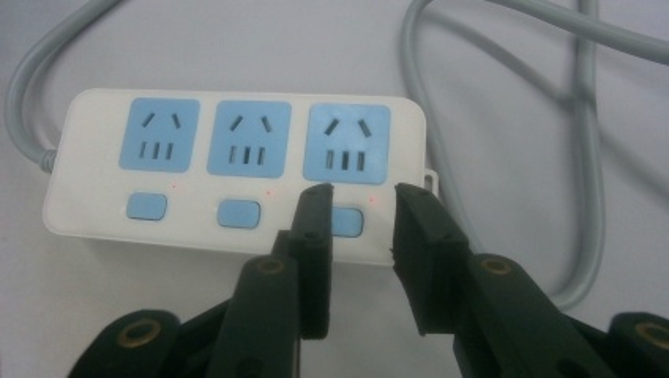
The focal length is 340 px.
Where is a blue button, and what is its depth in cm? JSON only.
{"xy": [147, 203], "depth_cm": 14.7}
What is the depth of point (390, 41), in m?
0.182
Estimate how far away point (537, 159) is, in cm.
16.1
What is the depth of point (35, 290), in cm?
17.6
